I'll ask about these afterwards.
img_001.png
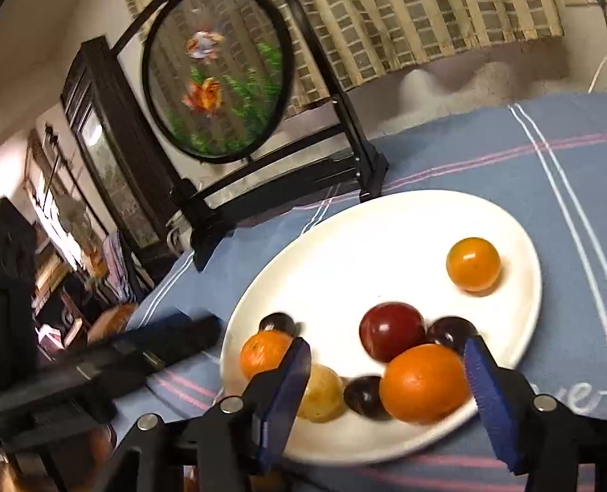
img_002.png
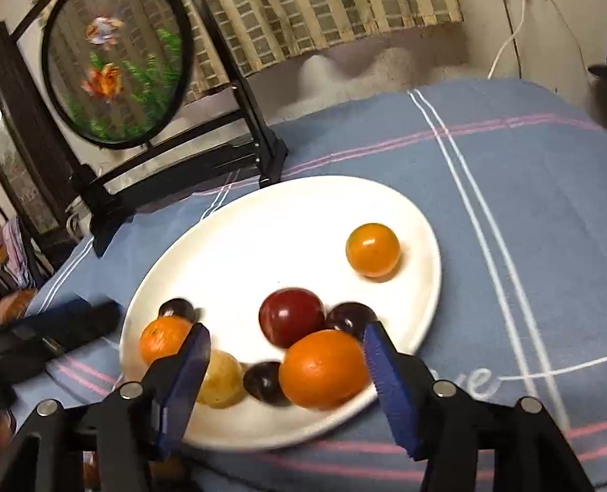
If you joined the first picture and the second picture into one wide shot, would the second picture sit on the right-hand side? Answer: Yes
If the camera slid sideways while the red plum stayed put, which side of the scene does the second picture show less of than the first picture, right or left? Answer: Left
